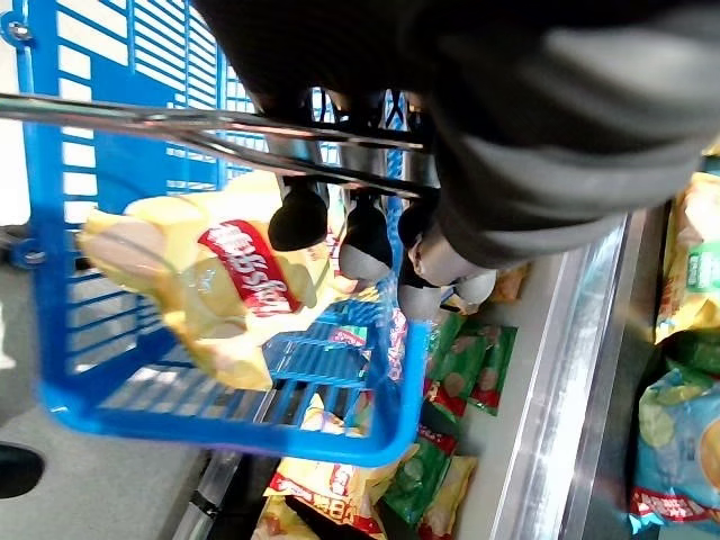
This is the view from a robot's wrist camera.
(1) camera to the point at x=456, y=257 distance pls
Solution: The camera is 9.2 centimeters from the point at x=456, y=257.
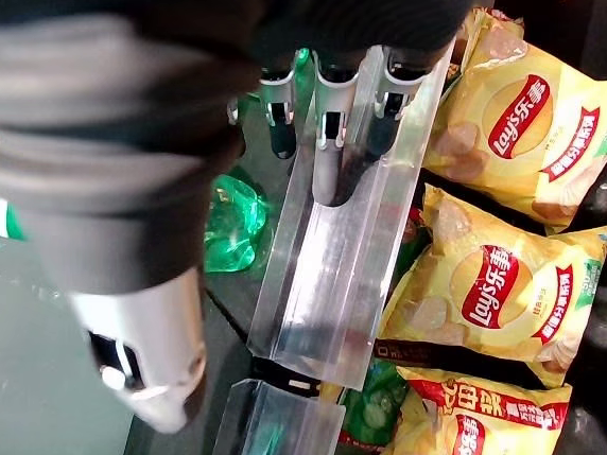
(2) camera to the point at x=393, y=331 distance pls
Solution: The camera is 38.4 centimeters from the point at x=393, y=331.
